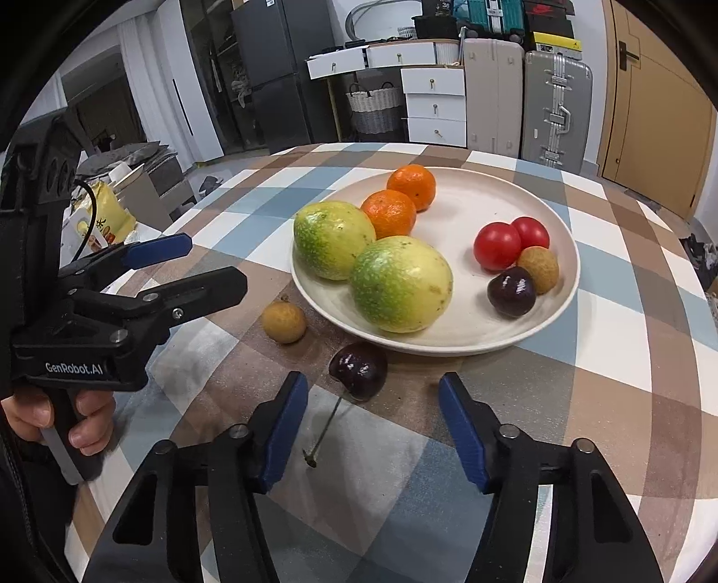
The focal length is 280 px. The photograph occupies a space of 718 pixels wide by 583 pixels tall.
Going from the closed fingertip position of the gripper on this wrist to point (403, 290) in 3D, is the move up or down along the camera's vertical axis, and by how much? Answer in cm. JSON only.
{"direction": "up", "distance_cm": 4.5}

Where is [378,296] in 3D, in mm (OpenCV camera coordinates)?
(3, -6, 119)

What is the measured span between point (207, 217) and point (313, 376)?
30.1 cm

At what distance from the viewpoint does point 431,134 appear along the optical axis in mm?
1304

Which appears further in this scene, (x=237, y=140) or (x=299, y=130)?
(x=237, y=140)

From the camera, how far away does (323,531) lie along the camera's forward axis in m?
0.090

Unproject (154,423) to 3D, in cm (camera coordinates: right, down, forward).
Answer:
(-14.6, 7.5, 12.9)

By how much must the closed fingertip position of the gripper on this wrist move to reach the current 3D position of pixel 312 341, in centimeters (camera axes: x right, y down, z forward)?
(-3.6, -1.8, 2.8)

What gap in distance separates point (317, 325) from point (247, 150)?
8.851 ft

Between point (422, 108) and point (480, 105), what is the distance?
328mm

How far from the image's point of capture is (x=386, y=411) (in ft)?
0.410

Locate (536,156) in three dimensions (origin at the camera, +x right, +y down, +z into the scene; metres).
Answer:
(0.838, -0.787, 1.059)

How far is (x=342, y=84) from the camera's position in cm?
142.2

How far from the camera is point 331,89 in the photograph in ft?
4.524

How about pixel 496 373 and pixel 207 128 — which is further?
pixel 207 128

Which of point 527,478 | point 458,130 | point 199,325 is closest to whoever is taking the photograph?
point 527,478

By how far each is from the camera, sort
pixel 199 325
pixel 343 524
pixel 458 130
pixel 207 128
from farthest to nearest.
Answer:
pixel 207 128 > pixel 458 130 > pixel 199 325 > pixel 343 524

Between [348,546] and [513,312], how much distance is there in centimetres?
14.0

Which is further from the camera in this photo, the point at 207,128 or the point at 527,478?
the point at 207,128

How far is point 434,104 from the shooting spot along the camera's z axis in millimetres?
1142

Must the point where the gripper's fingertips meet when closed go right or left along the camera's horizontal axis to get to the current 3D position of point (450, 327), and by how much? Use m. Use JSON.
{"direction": "right", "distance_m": 0.042}

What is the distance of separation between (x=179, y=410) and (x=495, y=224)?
0.232m

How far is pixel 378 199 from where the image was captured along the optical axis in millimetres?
177

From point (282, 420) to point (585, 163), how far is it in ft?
6.930

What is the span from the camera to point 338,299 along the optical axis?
0.548ft

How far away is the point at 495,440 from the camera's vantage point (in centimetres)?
7.1

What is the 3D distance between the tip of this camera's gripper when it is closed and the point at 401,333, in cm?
3.1
